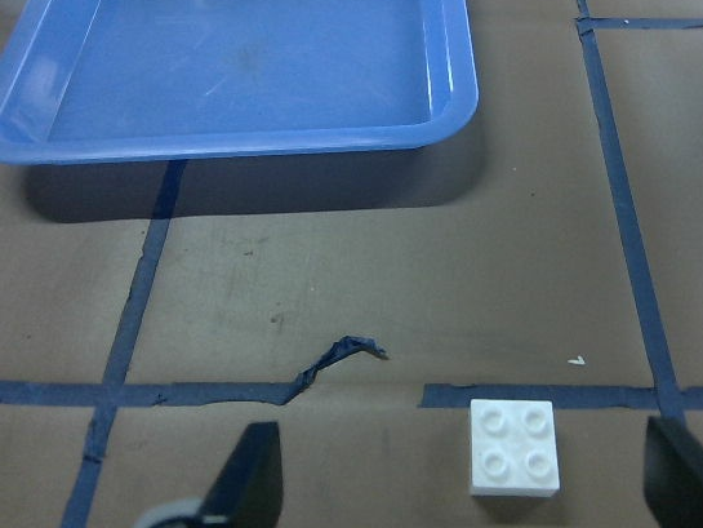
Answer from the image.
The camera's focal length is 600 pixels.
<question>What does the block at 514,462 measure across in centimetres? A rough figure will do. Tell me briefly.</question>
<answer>My estimate is 3 centimetres.</answer>
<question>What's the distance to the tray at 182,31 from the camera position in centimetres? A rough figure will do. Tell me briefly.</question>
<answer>39 centimetres, roughly.</answer>
